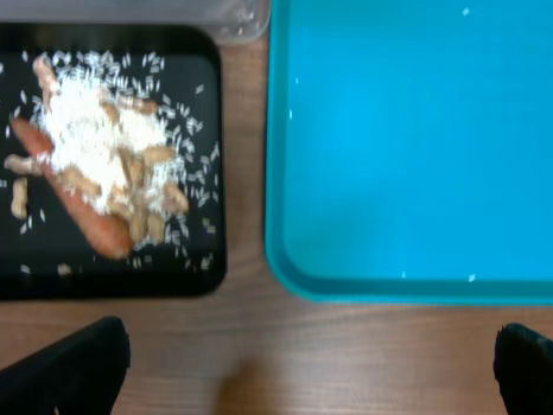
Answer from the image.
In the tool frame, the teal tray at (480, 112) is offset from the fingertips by 0.13 m to the right, 0.00 m up and 0.24 m forward.
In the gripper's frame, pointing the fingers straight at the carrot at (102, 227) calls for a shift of 0.15 m to the left and 0.06 m down.
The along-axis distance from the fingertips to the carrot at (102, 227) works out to 0.17 m.
